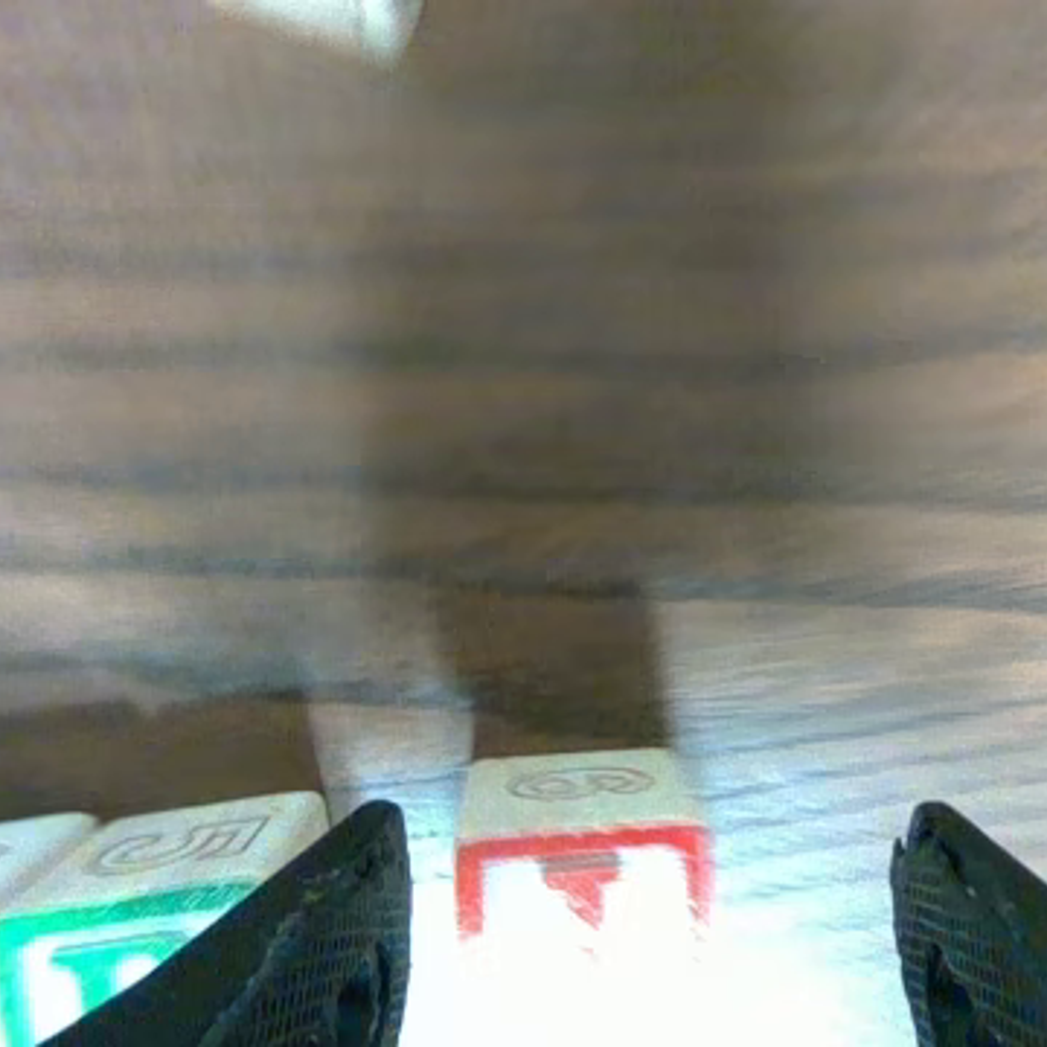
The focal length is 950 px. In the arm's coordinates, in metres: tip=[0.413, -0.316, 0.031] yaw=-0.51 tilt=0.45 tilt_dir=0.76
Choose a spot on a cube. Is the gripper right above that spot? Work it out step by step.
Cube: pixel (158, 873)
Spot straight below the gripper: (630, 840)
Gap right in the picture ≈ -0.051 m
Gap up in the picture ≈ -0.005 m
Picture right, in the arm's axes = (cos(yaw), sin(yaw)) = (cos(-0.51), sin(-0.51)) = (0.873, -0.488)
Picture up, in the arm's axes = (-sin(yaw), cos(yaw)) = (0.488, 0.873)
Move = gap right × picture right + gap up × picture up = -0.051 × (0.873, -0.488) + (-0.005) × (0.488, 0.873) = (-0.047, 0.021) m
Target = tip + move = (0.413, -0.316) + (-0.047, 0.021) = (0.366, -0.295) m
Length of the move = √((-0.047)² + 0.021²) = 0.051 m
Lined up (within 0.02 m)? 0.051 ≥ 0.02, so no
